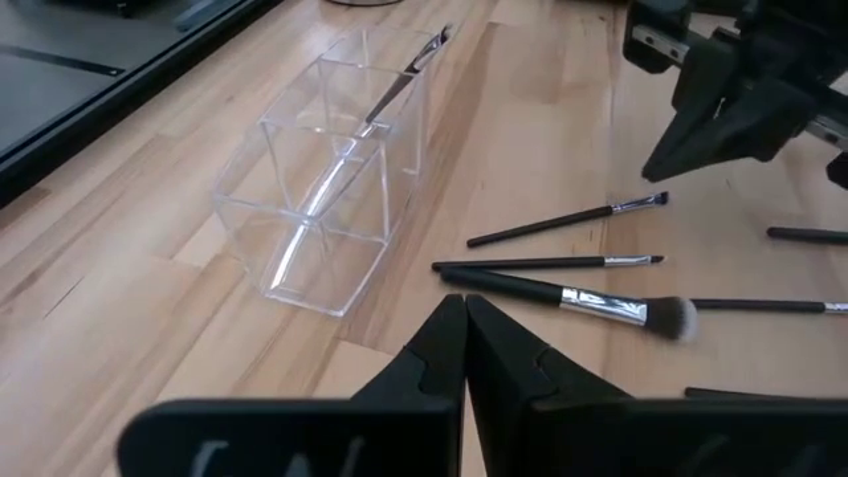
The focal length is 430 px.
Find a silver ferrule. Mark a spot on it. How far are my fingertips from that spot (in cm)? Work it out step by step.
Where the fingertips would meet: pixel (467, 317), depth ≈ 11.0 cm
Silver ferrule: pixel (623, 309), depth ≈ 23.0 cm
Forward = object depth − fingertip depth = 23.0 − 11.0 = 12.0 cm
Right of the fingertips ≈ 9.5 cm
Down from the fingertips ≈ 1.7 cm
Total distance = √(forward² + right² + down²) = √(12.0² + 9.5² + 1.7²) = 15.4 cm
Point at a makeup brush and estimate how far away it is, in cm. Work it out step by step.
Pixel: (664, 316)
Edges: (483, 270), (696, 323)
Apparent span = √((696 − 483)² + (323 − 270)²) = 219 px
Actual span ≈ 11.5 cm
Depth = focal length × actual span ÷ apparent span = 430 × 11.5 ÷ 219 = 22.6 cm
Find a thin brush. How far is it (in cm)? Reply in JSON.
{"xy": [619, 260], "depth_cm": 26.0}
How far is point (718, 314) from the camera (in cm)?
23.8
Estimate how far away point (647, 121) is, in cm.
36.2
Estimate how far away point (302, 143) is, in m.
0.33
